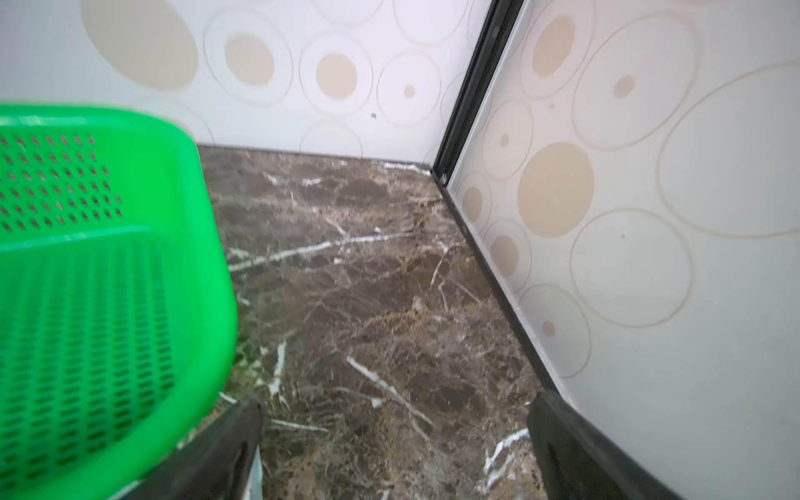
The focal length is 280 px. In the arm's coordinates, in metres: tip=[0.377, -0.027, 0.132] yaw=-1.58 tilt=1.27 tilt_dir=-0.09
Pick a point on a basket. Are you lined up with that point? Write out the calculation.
Basket: at (118, 304)
Spot straight below the gripper: (348, 478)
Error right in the image ≈ -0.193 m
Error up in the image ≈ 0.092 m
Image right, in the arm's axes = (cos(yaw), sin(yaw)) = (cos(-1.58), sin(-1.58)) = (-0.009, -1.000)
Image up, in the arm's axes = (-sin(yaw), cos(yaw)) = (1.000, -0.009)
Move = error right * image right + error up * image up = -0.193 * (-0.009, -1.000) + 0.092 * (1.000, -0.009) = (0.094, 0.192) m
Goal = tip + move = (0.377, -0.027) + (0.094, 0.192) = (0.471, 0.165) m
Length of the move = sqrt(0.094^2 + 0.192^2) = 0.214 m
Lined up (within 0.02 m)? 0.214 >= 0.02, so no
